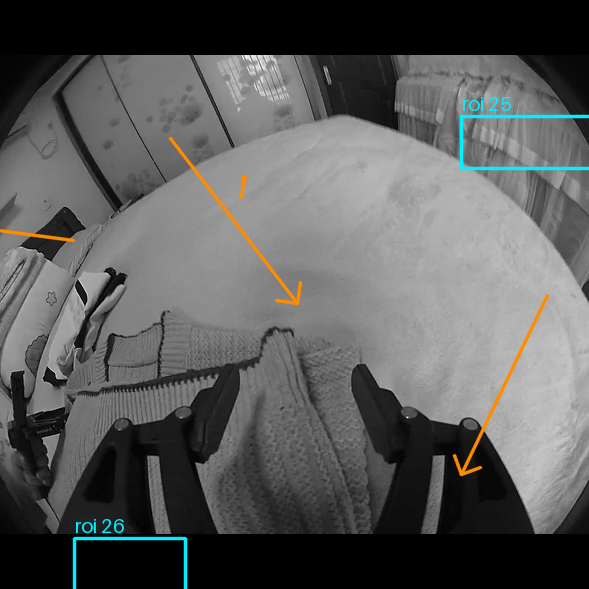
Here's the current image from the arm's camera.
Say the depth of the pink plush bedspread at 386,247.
23.3 centimeters.
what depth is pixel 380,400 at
7.8 centimeters.
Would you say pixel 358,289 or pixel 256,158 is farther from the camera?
Pixel 256,158.
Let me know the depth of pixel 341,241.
25.8 centimeters.
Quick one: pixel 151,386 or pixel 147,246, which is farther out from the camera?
Pixel 147,246.
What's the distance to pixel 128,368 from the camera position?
24.1 centimeters.
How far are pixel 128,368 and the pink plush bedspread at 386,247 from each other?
36.6 centimeters.
